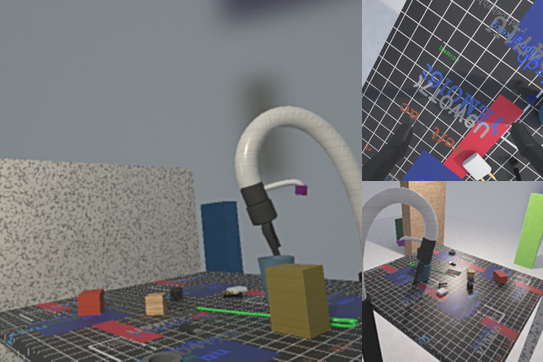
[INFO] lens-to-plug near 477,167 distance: 9 inches
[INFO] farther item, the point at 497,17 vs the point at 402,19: the point at 402,19
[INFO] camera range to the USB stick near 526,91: 8 inches
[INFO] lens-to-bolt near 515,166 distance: 9 inches
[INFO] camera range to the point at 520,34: 8 inches
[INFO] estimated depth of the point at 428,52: 9 inches
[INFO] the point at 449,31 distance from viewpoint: 9 inches
